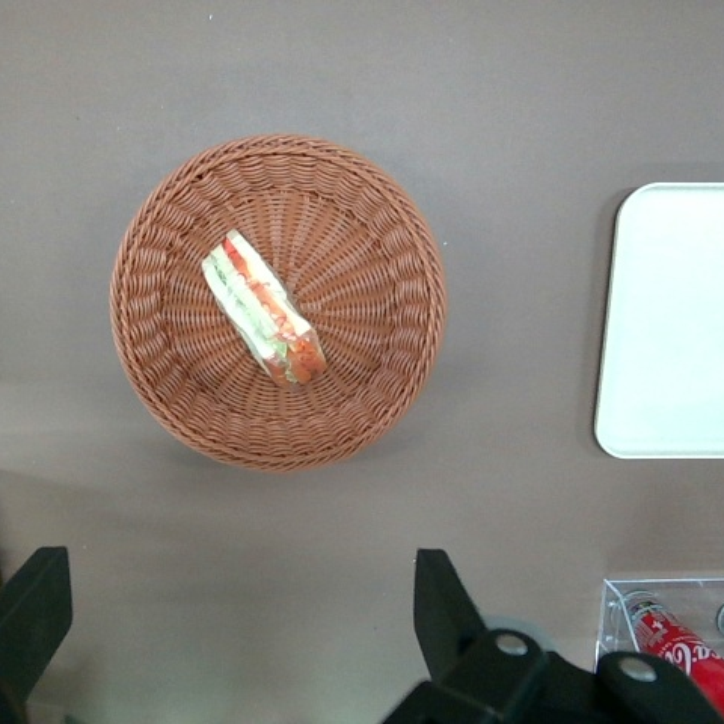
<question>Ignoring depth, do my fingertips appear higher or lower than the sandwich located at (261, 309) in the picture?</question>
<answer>lower</answer>
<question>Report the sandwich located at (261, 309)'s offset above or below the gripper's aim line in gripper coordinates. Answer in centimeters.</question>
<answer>4.9 cm up</answer>
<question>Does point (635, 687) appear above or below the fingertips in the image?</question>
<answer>below</answer>
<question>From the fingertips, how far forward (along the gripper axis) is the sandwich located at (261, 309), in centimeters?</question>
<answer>30.7 cm</answer>
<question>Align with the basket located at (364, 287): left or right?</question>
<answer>right</answer>
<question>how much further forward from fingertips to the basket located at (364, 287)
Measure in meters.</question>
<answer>0.403 m</answer>
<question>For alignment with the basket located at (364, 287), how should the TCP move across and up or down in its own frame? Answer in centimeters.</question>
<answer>8.3 cm right, 6.4 cm up</answer>
